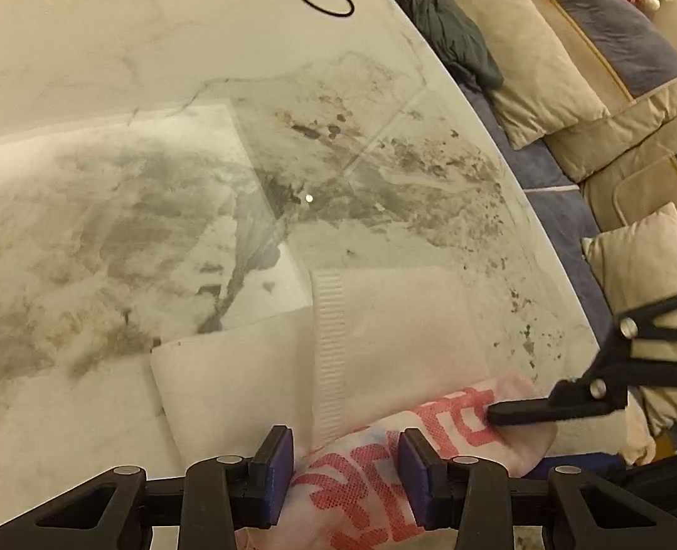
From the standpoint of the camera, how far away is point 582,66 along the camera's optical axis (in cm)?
105.8

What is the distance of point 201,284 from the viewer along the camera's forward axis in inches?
7.17

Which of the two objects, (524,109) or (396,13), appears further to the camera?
(524,109)

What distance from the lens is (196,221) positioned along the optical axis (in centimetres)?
19.3

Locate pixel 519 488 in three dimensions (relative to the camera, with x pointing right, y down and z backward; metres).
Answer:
(0.037, 0.043, -0.084)

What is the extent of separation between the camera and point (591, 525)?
0.063 meters

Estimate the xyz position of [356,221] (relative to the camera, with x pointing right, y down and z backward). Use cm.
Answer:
(0.9, -2.7, -23.9)

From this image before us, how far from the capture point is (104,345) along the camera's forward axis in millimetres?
153

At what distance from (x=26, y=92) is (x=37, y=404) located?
147 millimetres

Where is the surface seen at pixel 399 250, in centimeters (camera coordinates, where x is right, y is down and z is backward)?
(3.2, -1.3, -24.5)

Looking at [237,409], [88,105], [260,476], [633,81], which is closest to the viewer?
[260,476]

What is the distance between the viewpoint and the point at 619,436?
29.1 centimetres

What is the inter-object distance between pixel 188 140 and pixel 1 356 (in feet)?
0.419

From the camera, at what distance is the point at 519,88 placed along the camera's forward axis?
1.067m

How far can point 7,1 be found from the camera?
18.9 cm

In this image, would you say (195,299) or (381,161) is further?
(381,161)

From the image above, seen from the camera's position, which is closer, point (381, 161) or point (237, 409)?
point (237, 409)

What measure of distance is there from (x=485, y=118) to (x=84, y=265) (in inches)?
42.02

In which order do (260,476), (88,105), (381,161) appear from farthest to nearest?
(381,161) > (88,105) > (260,476)

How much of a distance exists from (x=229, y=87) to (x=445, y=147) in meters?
0.153

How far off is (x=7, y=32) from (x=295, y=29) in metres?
0.187

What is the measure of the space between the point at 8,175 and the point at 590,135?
4.202ft

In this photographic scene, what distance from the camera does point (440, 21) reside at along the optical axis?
98.9 centimetres
